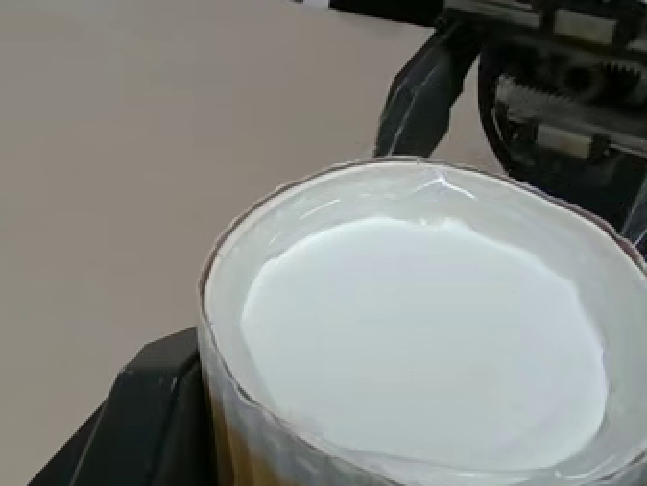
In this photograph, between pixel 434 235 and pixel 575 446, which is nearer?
pixel 575 446

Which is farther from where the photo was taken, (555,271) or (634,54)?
(634,54)

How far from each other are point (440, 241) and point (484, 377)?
0.93 inches

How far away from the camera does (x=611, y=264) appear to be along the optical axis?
9.3cm

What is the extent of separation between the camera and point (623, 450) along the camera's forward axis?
0.223 ft

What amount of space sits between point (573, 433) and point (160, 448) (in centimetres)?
3.9

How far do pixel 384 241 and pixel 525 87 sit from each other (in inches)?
7.44

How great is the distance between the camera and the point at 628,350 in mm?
81

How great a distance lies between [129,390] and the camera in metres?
0.077

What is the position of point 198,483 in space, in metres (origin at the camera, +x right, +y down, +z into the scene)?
(-0.013, 0.025, 0.078)

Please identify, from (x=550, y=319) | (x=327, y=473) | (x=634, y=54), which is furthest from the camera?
(x=634, y=54)

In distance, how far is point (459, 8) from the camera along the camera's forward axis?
10.22 inches

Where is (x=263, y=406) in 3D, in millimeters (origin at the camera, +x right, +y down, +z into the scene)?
(-6, 15, 71)

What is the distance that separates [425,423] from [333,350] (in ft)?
0.043

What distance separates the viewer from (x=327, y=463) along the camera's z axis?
0.216 ft

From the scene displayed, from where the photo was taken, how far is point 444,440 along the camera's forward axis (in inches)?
2.76

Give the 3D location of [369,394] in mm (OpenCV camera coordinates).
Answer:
(5, 15, 74)

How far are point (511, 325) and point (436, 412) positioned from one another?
18 millimetres

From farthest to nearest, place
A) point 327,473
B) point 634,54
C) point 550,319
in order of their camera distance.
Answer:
point 634,54
point 550,319
point 327,473

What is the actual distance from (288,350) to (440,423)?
0.017 meters

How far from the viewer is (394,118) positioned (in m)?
0.228

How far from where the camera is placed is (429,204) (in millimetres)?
100
